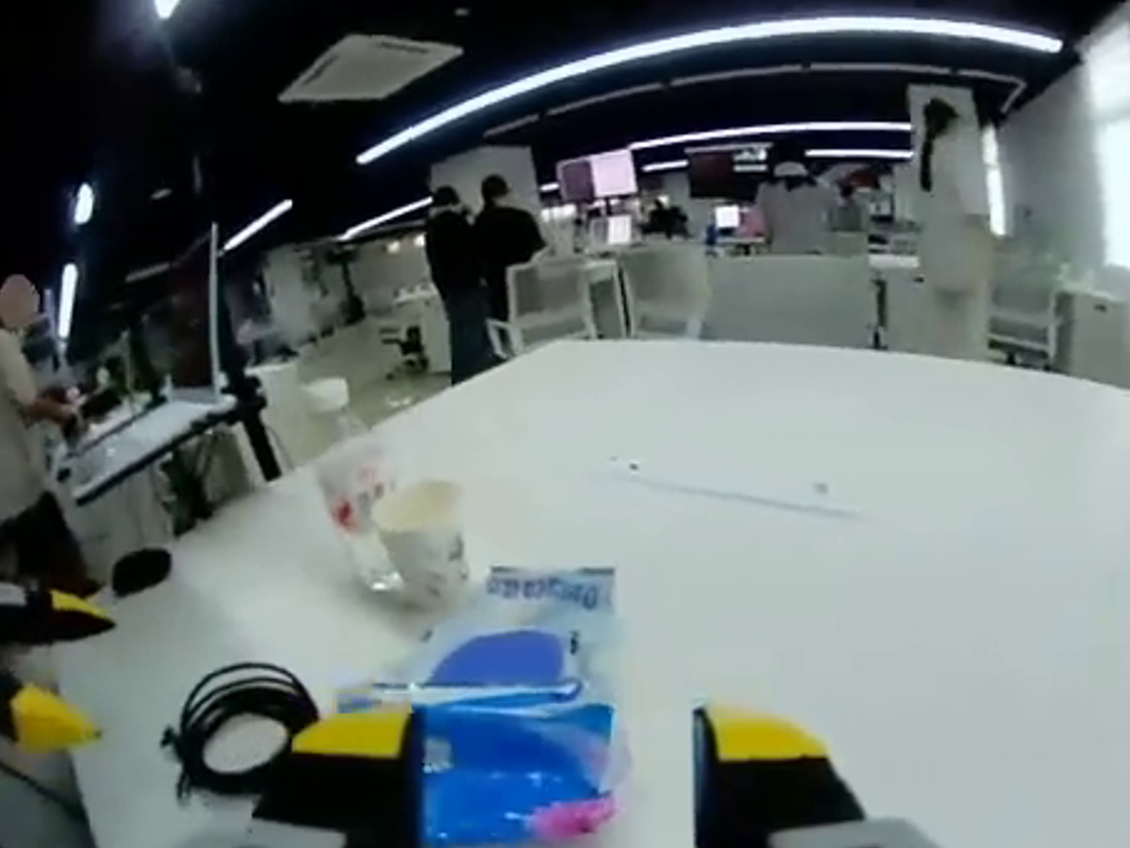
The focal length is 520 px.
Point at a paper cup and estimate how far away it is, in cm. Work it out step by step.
Position in the image: (417, 517)
Edges: (414, 485), (426, 607)
Apparent size = √((426 − 414)² + (607 − 485)²) = 123 px
Real size ≈ 9.4 cm
Depth = focal length × real size / apparent size = 520 × 9.4 / 123 = 39.7 cm
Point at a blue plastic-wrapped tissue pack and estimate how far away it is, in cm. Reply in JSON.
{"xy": [507, 684], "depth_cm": 29.4}
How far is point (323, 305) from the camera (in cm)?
485.8
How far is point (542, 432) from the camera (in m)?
0.69
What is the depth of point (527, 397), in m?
0.85
